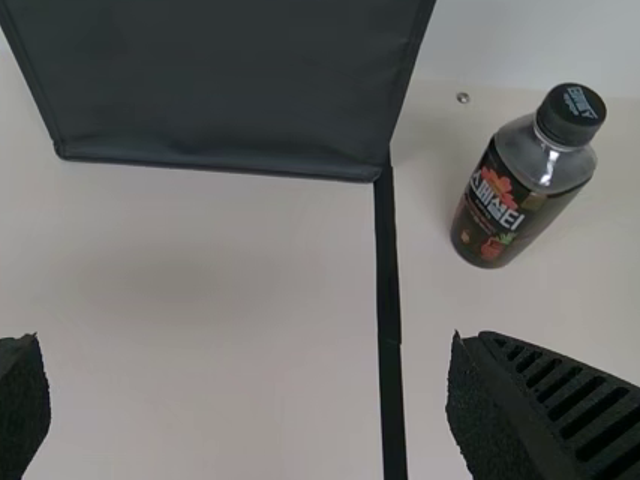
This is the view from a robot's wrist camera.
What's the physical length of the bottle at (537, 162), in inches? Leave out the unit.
6.5
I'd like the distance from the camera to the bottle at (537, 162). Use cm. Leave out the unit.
39.5
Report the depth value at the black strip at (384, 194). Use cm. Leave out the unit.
53.3
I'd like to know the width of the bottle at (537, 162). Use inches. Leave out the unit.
2.7
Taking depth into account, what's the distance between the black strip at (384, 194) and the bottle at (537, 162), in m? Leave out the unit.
0.160
